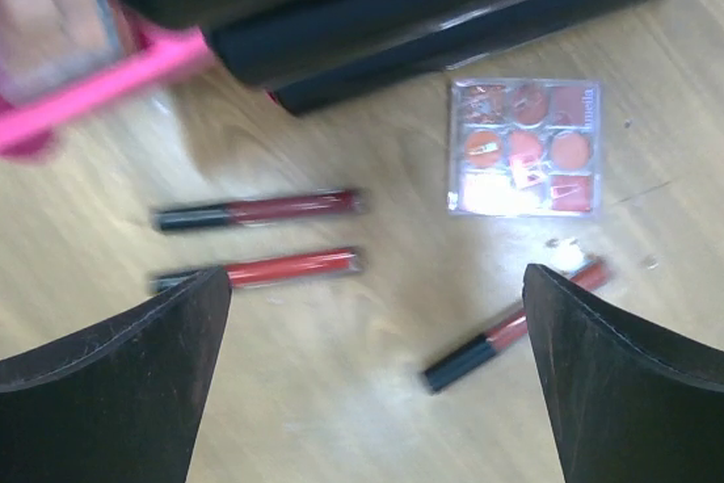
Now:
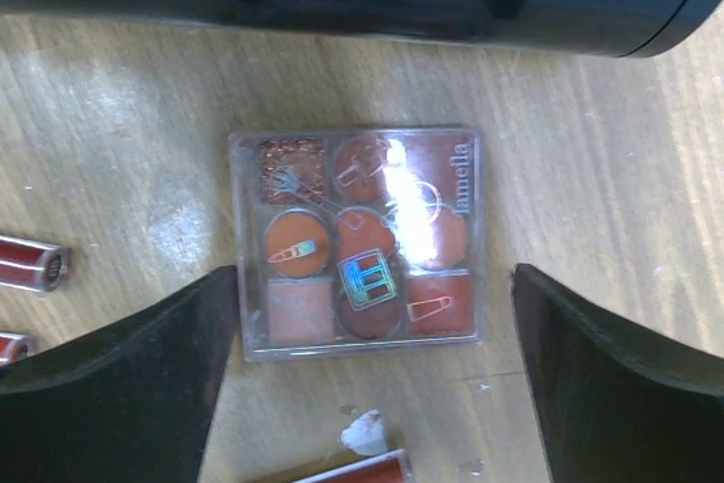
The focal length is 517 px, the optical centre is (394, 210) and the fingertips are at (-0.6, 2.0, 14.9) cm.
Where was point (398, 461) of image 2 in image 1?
[596, 263]
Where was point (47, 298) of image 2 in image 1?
[358, 222]
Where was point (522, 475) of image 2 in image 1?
[686, 261]
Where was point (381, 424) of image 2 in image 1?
[578, 247]
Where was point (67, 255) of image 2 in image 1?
[363, 195]
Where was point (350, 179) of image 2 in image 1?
[521, 107]
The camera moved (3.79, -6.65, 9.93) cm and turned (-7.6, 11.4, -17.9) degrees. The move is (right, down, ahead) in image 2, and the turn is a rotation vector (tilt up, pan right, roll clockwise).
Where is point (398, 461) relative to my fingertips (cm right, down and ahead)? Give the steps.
Same point in image 1: (596, 263)
Lens distortion: small
Corrected for the turn = (596, 263) rotated by (7.6, -11.4, 17.9) degrees = (471, 235)
Disparity in y = 235 − 461 = -226 px
Pixels from centre = 235 − 210 = 25 px
Depth = (focal length × move down − pixels from centre × move ahead) ÷ disparity = (517 × (-6.65) − 25 × 9.93) ÷ (-226) = (-3438.05 − 248.25) ÷ (-226) = -3686.3 ÷ (-226) = 16.3 cm
Right of the camera = (x − centre x) × depth ÷ focal length = (398 − 394) × 16.3 ÷ 517 = 0.1 cm
Down from the camera = (y − centre y) × depth ÷ focal length = (461 − 210) × 16.3 ÷ 517 = 7.9 cm
From the fingertips = (right, down, depth) − fingertips = (0.1, 7.9, 16.3) − (-0.6, 2.0, 14.9) = (0.7, 5.9, 1.4) cm
Between the fingers? no
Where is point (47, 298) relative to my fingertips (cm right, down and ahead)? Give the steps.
Same point in image 1: (358, 222)
Lens distortion: small
Corrected for the turn = (358, 222) rotated by (7.6, -11.4, 17.9) degrees = (262, 125)
Disparity in x = 262 − 47 = 215 px
Pixels from centre = 262 − 394 = -132 px
Depth = (focal length × move right − pixels from centre × move ahead) ÷ disparity = (517 × 3.79 − (-132) × 9.93) ÷ 215 = (1959.43 − (-1310.76)) ÷ 215 = 3270.19 ÷ 215 = 15.2 cm
Right of the camera = (x − centre x) × depth ÷ focal length = (47 − 394) × 15.2 ÷ 517 = -10.2 cm
Down from the camera = (y − centre y) × depth ÷ focal length = (298 − 210) × 15.2 ÷ 517 = 2.6 cm
From the fingertips = (right, down, depth) − fingertips = (-10.2, 2.6, 15.2) − (-0.6, 2.0, 14.9) = (-9.6, 0.6, 0.3) cm
Between the fingers? no
